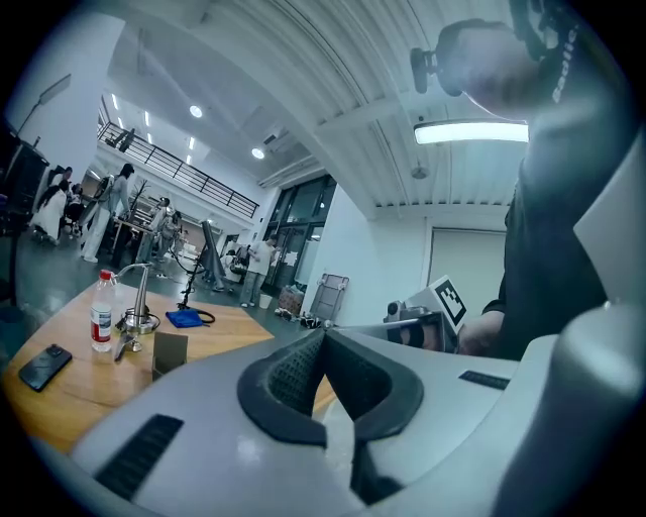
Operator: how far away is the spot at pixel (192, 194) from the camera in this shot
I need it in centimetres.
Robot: 400.4 centimetres
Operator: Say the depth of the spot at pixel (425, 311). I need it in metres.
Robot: 0.157 metres
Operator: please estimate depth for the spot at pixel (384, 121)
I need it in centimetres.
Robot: 124.5 centimetres
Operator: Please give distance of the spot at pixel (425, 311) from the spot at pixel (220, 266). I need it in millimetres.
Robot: 907 millimetres
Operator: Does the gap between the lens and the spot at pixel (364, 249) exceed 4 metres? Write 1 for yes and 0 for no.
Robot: 0
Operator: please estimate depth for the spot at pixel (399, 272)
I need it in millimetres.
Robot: 2445 millimetres
